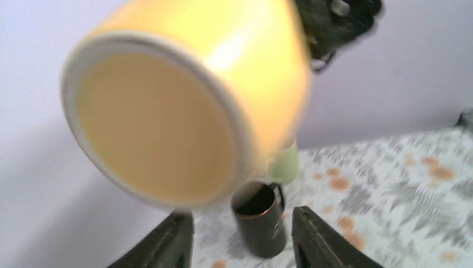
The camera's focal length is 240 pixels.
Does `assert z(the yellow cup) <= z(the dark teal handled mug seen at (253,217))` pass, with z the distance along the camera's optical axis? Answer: yes
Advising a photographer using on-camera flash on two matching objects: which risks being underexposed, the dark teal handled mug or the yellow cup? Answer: the dark teal handled mug
